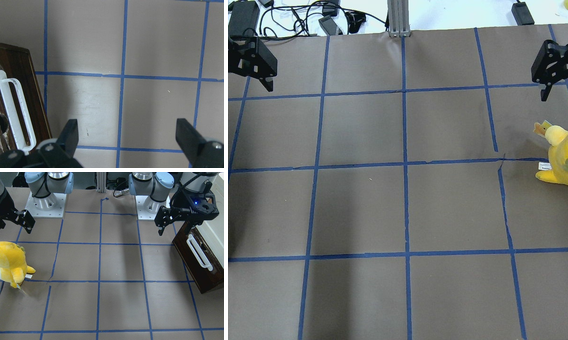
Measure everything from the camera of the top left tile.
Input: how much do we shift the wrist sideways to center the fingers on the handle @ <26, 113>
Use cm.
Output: Left 20.5 cm.
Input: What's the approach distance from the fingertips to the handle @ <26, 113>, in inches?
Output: 7.0 in.
